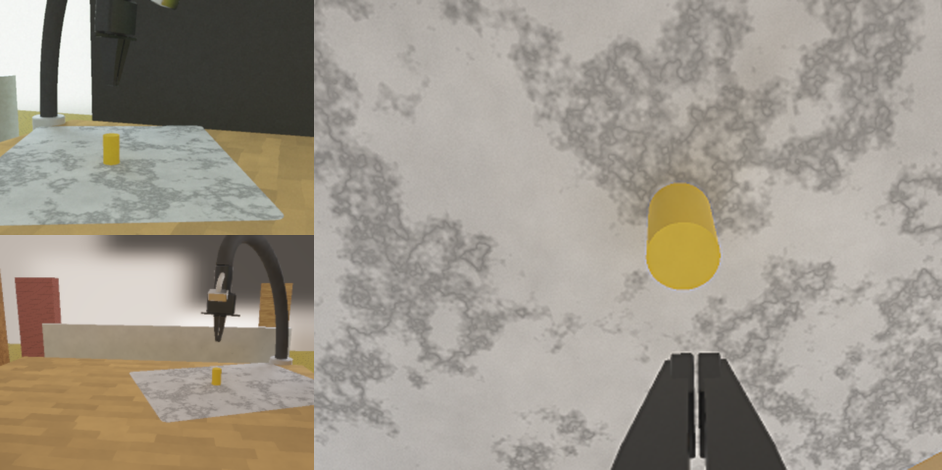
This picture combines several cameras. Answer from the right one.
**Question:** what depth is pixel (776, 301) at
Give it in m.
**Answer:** About 0.306 m from the camera.

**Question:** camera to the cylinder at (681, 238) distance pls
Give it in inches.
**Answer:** It's roughly 9.4 in from the lens.

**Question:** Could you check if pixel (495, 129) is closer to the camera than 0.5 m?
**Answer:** yep

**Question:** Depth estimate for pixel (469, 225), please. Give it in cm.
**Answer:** Pixel (469, 225) sits about 29.8 cm away.

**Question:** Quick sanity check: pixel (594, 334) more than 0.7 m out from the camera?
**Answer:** nope

